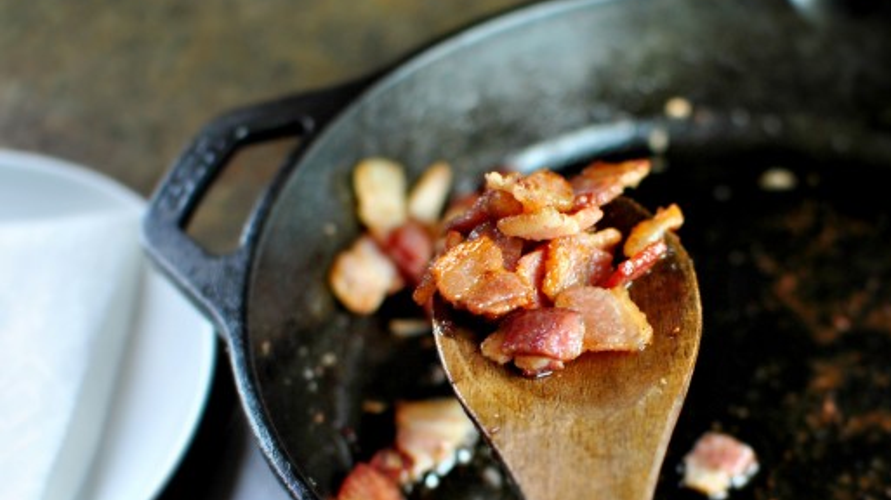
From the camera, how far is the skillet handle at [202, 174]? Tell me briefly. The skillet handle at [202, 174] has a depth from the camera of 0.561 meters.
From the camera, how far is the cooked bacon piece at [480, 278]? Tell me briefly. The cooked bacon piece at [480, 278] has a depth from the camera of 0.486 meters.
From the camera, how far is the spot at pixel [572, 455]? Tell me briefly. The spot at pixel [572, 455] has a depth from the camera of 0.458 meters.
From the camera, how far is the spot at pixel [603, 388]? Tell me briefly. The spot at pixel [603, 388] has a depth from the camera of 0.478 meters.
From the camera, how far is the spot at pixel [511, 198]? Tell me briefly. The spot at pixel [511, 198] has a depth from the camera of 0.489 meters.
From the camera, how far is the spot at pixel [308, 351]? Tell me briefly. The spot at pixel [308, 351] has a depth from the camera of 0.577 meters.
